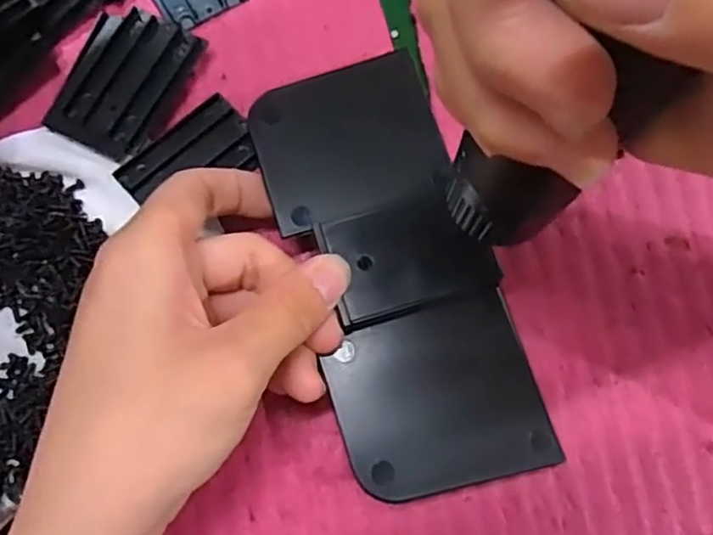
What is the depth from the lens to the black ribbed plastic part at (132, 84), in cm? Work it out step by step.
Opposite edges: (159, 19), (88, 147)
True span across the view ≈ 5.9 cm
Span in the image = √((159 − 88)² + (147 − 19)²) = 146 px
Focal length ≈ 660 px
Distance from the camera = focal length × true span / span in the image = 660 × 5.9 / 146 = 26.7 cm
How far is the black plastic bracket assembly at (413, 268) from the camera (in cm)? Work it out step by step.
Opposite edges: (329, 72), (466, 484)
True span across the view ≈ 15.7 cm
Span in the image = √((466 − 329)² + (484 − 72)²) = 434 px
Distance from the camera = focal length × true span / span in the image = 660 × 15.7 / 434 = 23.9 cm
